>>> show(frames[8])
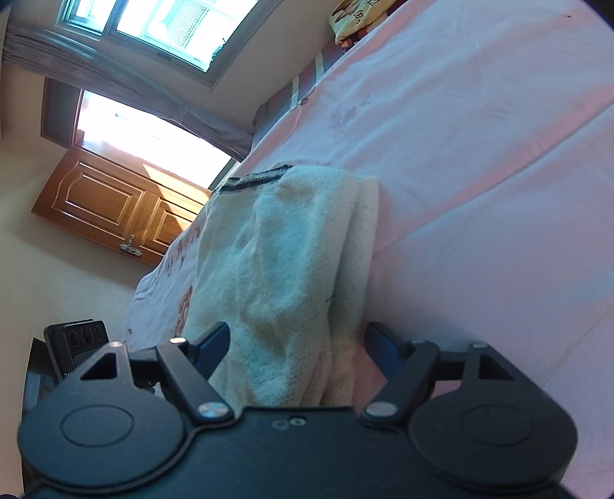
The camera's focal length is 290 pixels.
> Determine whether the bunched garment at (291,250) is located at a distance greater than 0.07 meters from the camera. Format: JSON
{"estimate": true}
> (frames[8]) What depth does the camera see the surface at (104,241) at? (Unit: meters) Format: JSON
{"estimate_m": 1.97}
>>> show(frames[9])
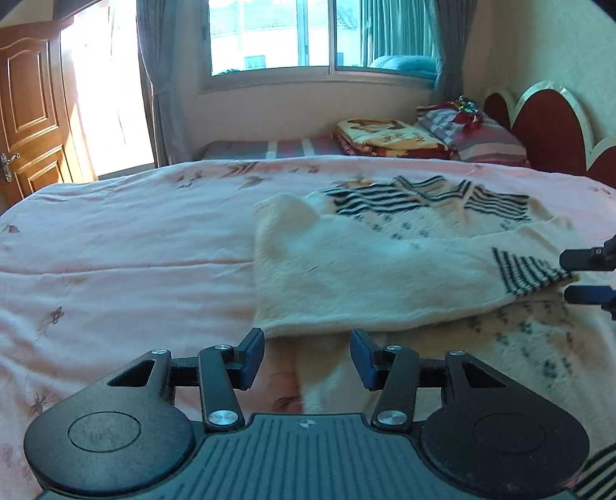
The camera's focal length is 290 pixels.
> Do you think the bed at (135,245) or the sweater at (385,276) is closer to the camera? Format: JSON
{"estimate": "sweater"}
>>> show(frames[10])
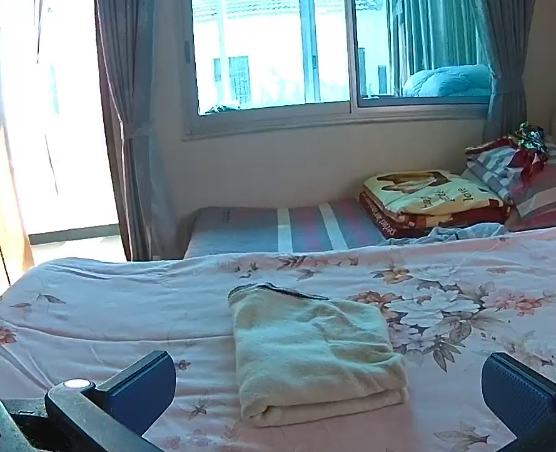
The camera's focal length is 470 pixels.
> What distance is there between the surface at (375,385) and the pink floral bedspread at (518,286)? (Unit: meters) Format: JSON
{"estimate_m": 0.40}
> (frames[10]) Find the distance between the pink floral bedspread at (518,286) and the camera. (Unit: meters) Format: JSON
{"estimate_m": 0.75}
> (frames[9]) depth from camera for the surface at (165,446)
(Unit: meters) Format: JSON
{"estimate_m": 0.05}
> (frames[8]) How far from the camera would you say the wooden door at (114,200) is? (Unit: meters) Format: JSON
{"estimate_m": 2.09}
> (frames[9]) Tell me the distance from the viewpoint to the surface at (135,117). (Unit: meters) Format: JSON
{"estimate_m": 2.16}
